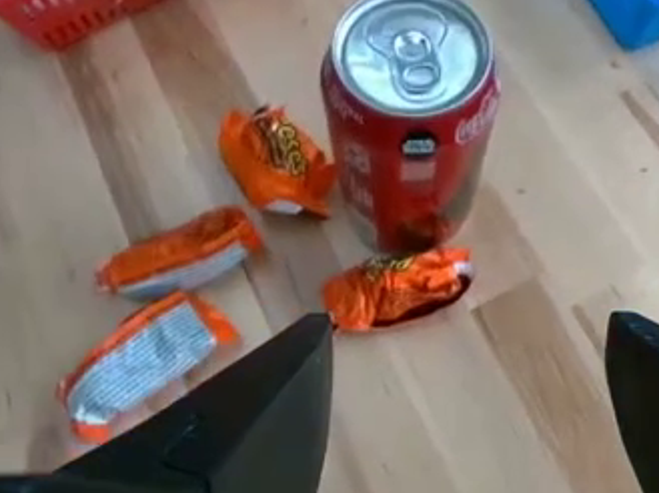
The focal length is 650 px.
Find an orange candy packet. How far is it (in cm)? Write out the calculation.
Location: (281, 169)
Opposite edges: (229, 114), (325, 217)
Size in the image = √((325 - 229)² + (217 - 114)²) = 141 px
Real size ≈ 7.2 cm
Distance from the camera = focal length × real size / size in the image = 650 × 7.2 / 141 = 33.2 cm
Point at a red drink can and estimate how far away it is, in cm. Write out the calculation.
Location: (407, 71)
Opposite edges: (331, 132), (497, 104)
Size in the image = √((497 - 331)² + (132 - 104)²) = 168 px
Real size ≈ 5.9 cm
Distance from the camera = focal length × real size / size in the image = 650 × 5.9 / 168 = 22.8 cm
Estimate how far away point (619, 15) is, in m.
0.36
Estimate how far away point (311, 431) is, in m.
0.09
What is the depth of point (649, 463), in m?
0.09
